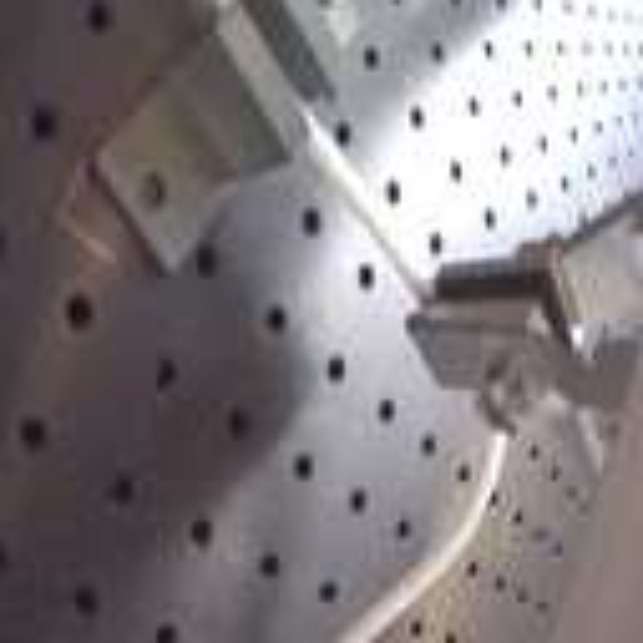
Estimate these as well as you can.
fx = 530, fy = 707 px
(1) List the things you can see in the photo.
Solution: There is a metal board with rows of holes, some metal brackets and a pale cable.
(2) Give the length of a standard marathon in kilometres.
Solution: A standard marathon is about 42.2 kilometres long.
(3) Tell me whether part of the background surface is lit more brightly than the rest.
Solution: Yes, the upper right part of the surface is much brighter than the rest.
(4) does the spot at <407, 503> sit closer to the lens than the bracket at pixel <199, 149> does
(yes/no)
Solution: No.
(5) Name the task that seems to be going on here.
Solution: Routing a cable through fixtures
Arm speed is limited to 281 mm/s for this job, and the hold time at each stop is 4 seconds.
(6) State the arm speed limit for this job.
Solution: 281 mm/s
